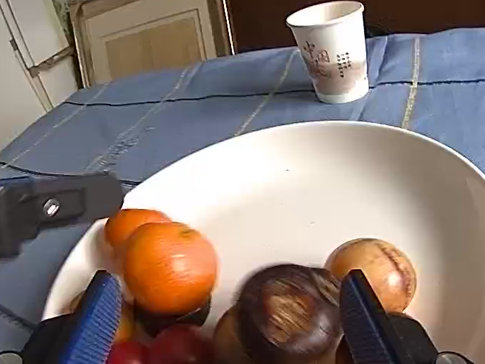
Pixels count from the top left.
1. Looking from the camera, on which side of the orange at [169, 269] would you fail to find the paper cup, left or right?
left
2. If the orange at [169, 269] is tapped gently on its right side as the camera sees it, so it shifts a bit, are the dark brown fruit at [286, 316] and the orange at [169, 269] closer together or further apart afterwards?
further apart
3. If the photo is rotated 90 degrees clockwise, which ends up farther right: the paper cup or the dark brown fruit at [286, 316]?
the paper cup
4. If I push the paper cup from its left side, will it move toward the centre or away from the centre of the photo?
away from the centre
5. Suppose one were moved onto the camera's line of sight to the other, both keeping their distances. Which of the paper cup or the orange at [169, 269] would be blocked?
the paper cup
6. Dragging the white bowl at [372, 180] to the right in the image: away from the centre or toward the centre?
away from the centre
